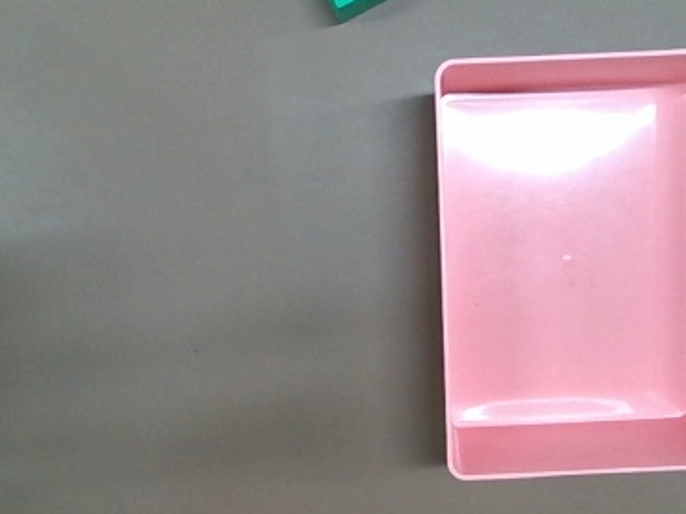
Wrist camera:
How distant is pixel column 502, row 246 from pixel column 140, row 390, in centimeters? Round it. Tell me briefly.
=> A string stretched from pixel column 140, row 390 to pixel column 502, row 246 would measure 35 cm.
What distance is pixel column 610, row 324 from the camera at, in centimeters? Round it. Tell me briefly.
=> Pixel column 610, row 324 is at a depth of 64 cm.
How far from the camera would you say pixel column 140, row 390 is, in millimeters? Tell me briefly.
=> Pixel column 140, row 390 sits 665 mm from the camera.
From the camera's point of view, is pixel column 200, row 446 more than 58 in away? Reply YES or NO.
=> NO.
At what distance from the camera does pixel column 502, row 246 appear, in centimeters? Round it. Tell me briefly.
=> The camera sees pixel column 502, row 246 at a depth of 63 cm.
